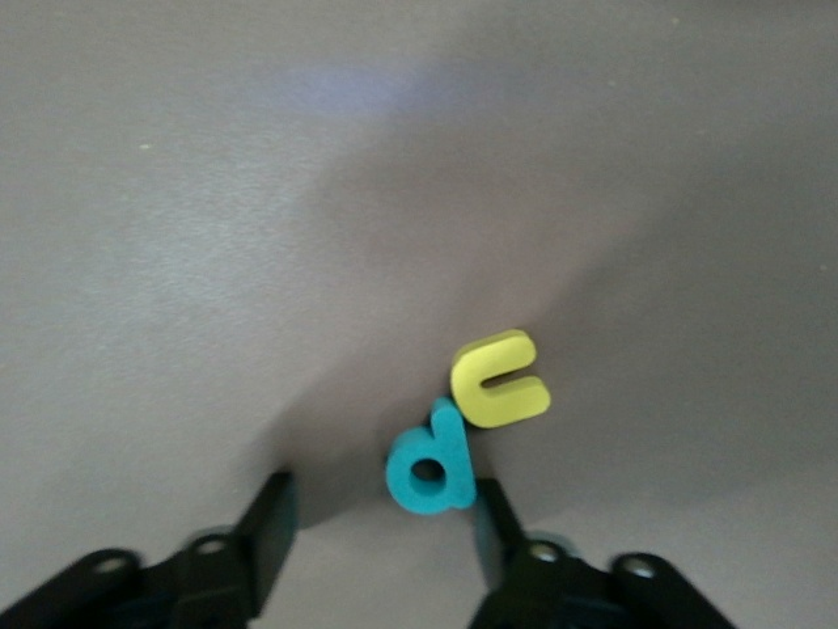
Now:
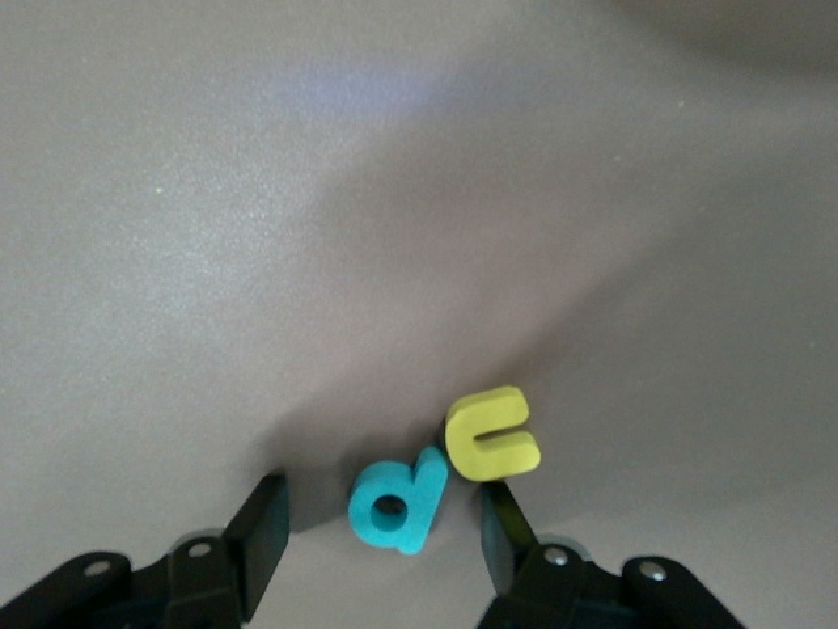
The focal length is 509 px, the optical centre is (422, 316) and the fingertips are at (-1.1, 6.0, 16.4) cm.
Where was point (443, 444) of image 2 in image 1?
[450, 392]
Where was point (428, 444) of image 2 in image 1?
[435, 396]
